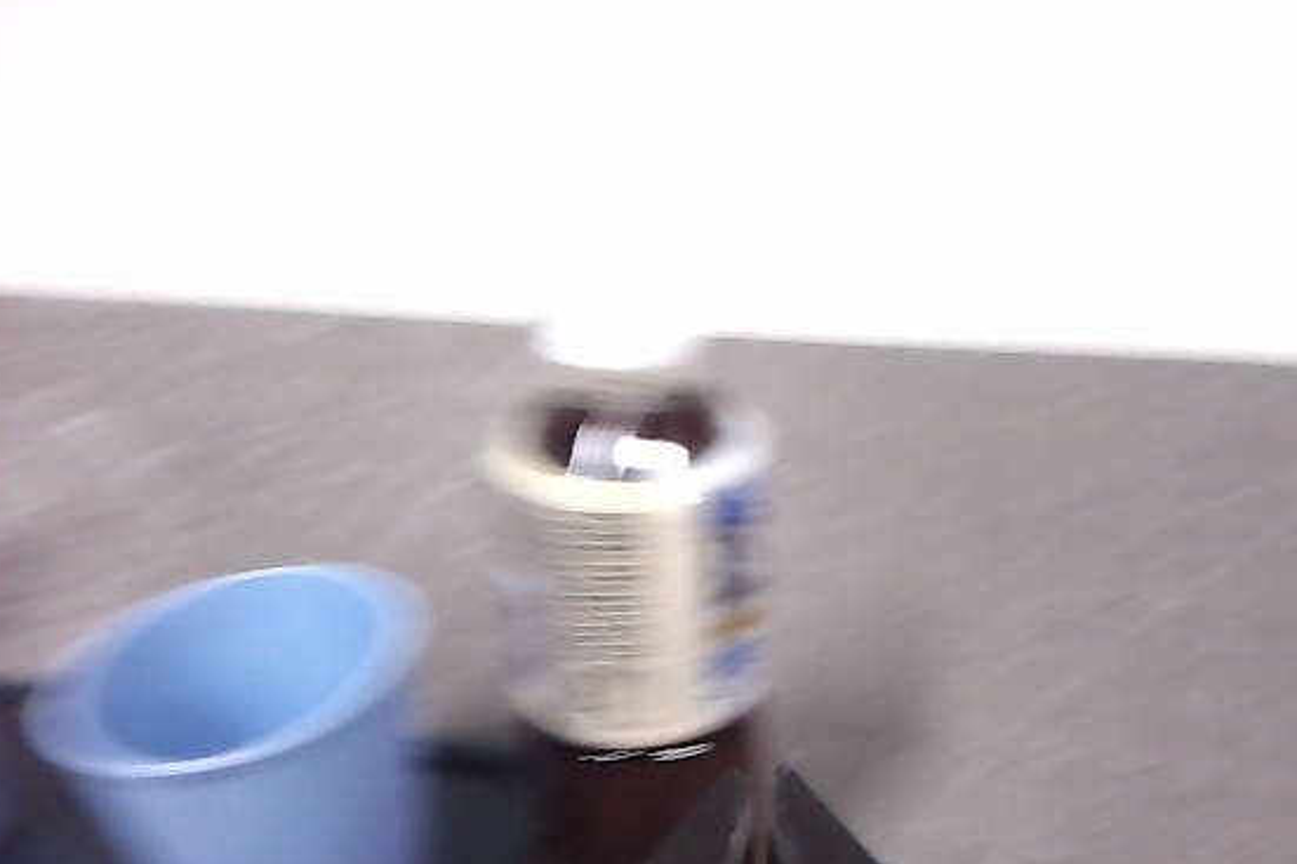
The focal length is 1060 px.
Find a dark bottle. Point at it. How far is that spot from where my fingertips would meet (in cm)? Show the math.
Where the fingertips would meet: pixel (761, 804), depth ≈ 12.3 cm
Dark bottle: pixel (627, 469), depth ≈ 22.4 cm
Forward = object depth - fingertip depth = 22.4 - 12.3 = 10.1 cm
Right of the fingertips ≈ -2.8 cm
Down from the fingertips ≈ -4.7 cm
Distance = √(forward² + right² + down²) = √(10.1² + (-2.8)² + (-4.7)²) = 11.5 cm
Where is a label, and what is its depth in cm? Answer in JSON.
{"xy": [632, 582], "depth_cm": 23.2}
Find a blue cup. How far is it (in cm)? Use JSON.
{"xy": [229, 728], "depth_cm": 31.4}
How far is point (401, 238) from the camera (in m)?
0.728
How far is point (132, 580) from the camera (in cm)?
48.8
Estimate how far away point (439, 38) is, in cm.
65.1
